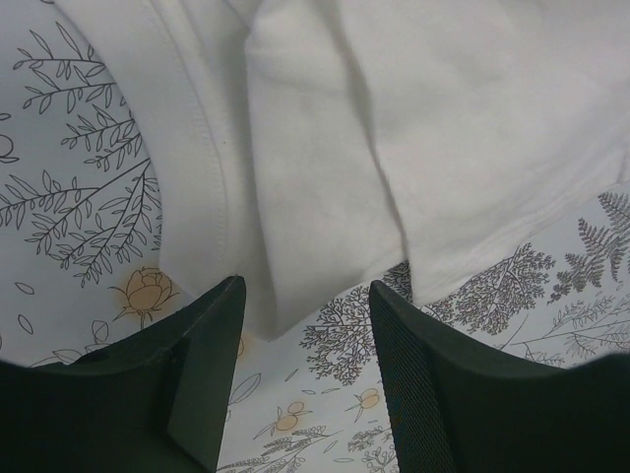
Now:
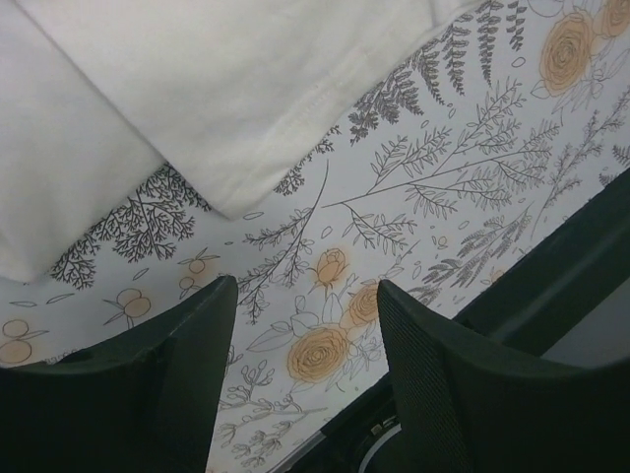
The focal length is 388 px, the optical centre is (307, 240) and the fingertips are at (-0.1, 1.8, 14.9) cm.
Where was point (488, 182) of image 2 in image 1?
[625, 336]
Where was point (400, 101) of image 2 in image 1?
[589, 278]
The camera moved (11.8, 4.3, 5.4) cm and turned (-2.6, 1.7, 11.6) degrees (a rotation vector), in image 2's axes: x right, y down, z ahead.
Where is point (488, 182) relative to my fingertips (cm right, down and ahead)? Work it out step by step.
In image 1: (625, 336)
Lens distortion: small
With the camera's turn undone = (625, 336) rotated by (2.6, -1.7, -11.6) degrees = (615, 253)
Disparity in x = 615 - 488 = 127 px
Pixels from centre = 615 - 307 = 308 px
Depth = (focal length × move right - pixels from centre × move ahead) / disparity = (388 × 11.8 - 308 × 5.4) / 127 = (4578.4 - 1663.2) / 127 = 2915.2 / 127 = 23.0 cm
Right of the camera ≈ 10.9 cm
Down from the camera ≈ -3.4 cm
From the fingertips = (right, down, depth) - fingertips = (10.9, -3.4, 23.0) - (-0.1, 1.8, 14.9) = (11.0, -5.2, 8.1) cm
Would the fingertips close on that exact spot? no
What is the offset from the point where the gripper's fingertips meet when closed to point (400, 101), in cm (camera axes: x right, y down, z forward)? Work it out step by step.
In image 1: (589, 278)
Lens distortion: small
With the camera's turn undone = (589, 278) rotated by (2.6, -1.7, -11.6) degrees = (572, 205)
Disparity in x = 572 - 400 = 172 px
Pixels from centre = 572 - 307 = 265 px
Depth = (focal length × move right - pixels from centre × move ahead) / disparity = (388 × 11.8 - 265 × 5.4) / 172 = (4578.4 - 1431) / 172 = 3147.4 / 172 = 18.3 cm
Right of the camera = (x - centre x) × depth / focal length = (400 - 307) × 18.3 / 388 = 4.4 cm
Down from the camera = (y - centre y) × depth / focal length = (101 - 240) × 18.3 / 388 = -6.6 cm
From the fingertips = (right, down, depth) - fingertips = (4.4, -6.6, 18.3) - (-0.1, 1.8, 14.9) = (4.5, -8.4, 3.4) cm
Would the fingertips close on that exact spot? no
